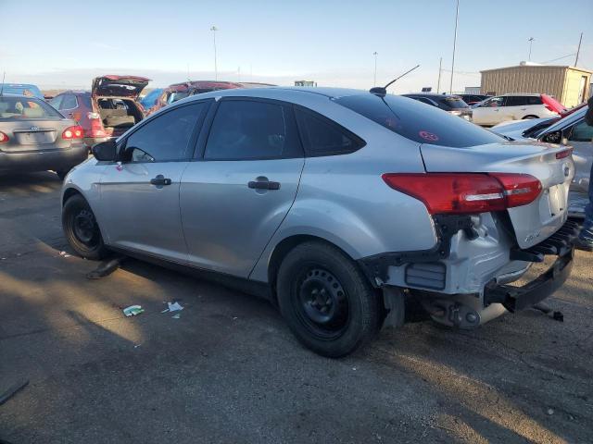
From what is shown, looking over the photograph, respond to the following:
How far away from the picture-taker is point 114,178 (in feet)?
14.2

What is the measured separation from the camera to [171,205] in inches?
149

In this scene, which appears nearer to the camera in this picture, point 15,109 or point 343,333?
point 343,333

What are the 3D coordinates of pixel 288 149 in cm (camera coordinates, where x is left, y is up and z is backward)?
(5, 47, -317)

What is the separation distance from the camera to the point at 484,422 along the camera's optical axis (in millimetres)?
2479

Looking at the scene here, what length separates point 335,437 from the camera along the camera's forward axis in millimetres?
2393

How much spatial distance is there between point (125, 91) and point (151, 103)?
10640 millimetres

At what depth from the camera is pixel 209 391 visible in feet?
9.15

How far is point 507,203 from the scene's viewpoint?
2.50 m

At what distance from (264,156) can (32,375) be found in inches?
77.4

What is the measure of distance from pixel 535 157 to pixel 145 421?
2.52 metres

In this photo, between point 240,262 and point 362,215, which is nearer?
point 362,215

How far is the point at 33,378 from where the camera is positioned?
9.61 ft

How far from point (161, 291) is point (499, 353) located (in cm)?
273

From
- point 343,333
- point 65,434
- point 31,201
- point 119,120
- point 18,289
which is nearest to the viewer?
point 65,434

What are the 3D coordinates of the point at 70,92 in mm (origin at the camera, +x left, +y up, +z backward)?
(5523, 3187, -12016)

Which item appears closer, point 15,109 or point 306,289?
point 306,289

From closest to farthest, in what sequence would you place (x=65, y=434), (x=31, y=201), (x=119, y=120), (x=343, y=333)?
(x=65, y=434) → (x=343, y=333) → (x=31, y=201) → (x=119, y=120)

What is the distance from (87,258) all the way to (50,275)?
432 mm

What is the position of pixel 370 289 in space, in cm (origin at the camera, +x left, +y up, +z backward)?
(-42, -39, -278)

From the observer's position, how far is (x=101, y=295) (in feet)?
13.8

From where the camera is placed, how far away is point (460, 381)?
2.83 m

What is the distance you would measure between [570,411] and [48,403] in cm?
278
